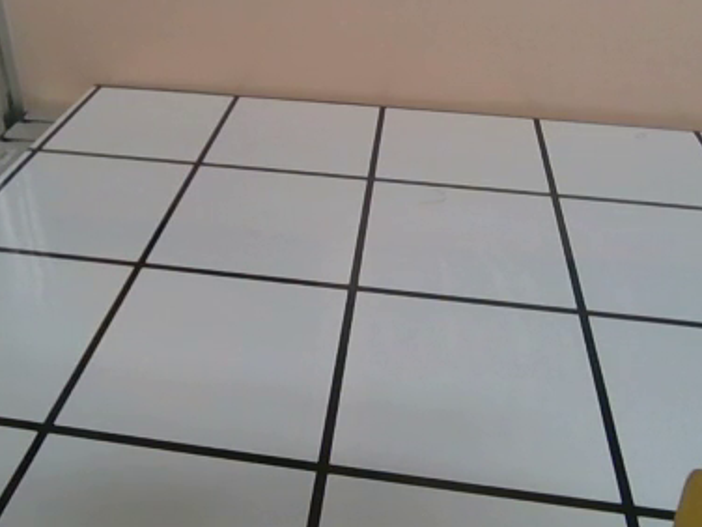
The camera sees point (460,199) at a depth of 402 millimeters.
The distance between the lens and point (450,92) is 490 millimeters.
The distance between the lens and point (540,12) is 456 millimeters.
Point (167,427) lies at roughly 262 millimeters from the camera.
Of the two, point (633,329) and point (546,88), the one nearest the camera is point (633,329).
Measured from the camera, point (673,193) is 415 millimeters away.
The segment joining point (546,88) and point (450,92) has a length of 61 millimeters.
